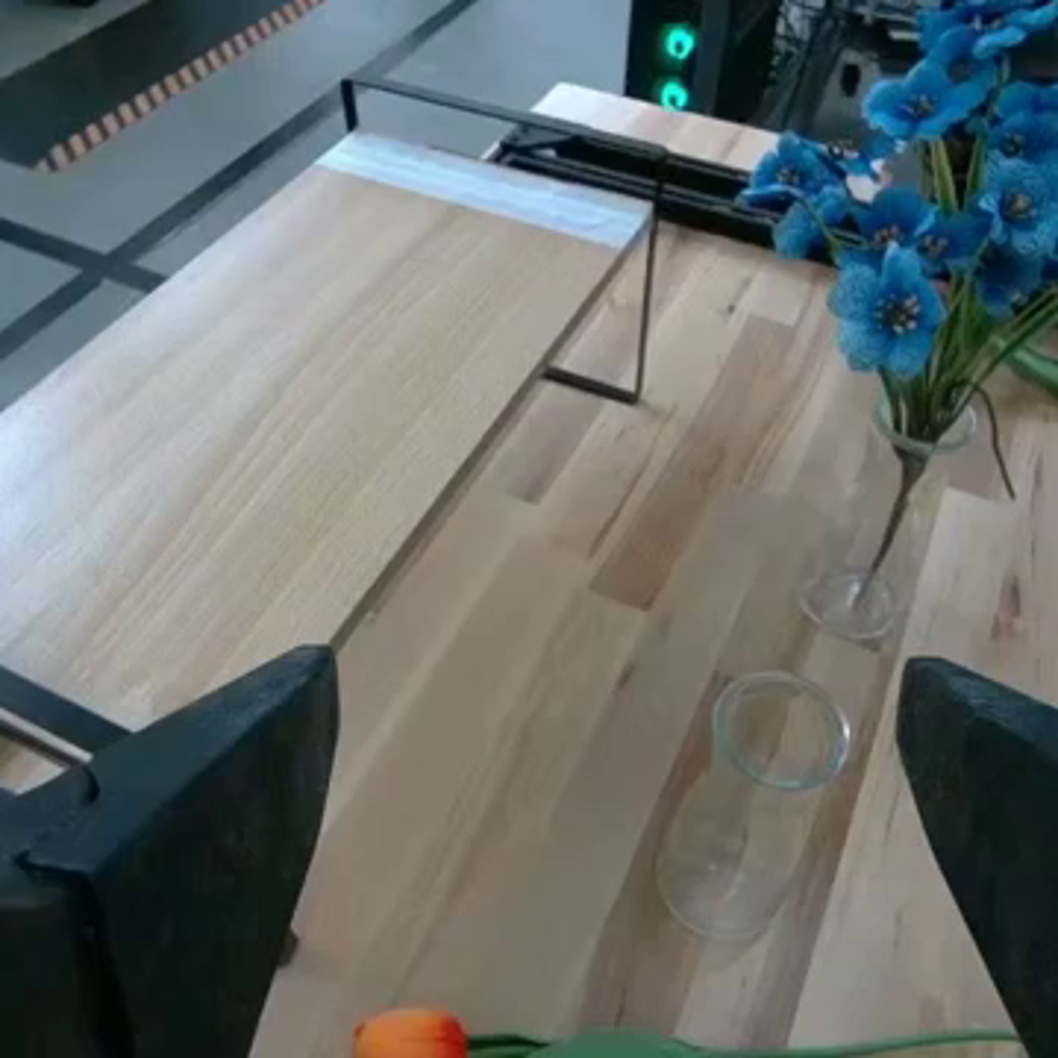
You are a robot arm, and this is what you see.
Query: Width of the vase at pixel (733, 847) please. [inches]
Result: Around 2.2 in, I'd say.
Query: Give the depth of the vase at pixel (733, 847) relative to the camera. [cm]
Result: Roughly 44.6 cm.
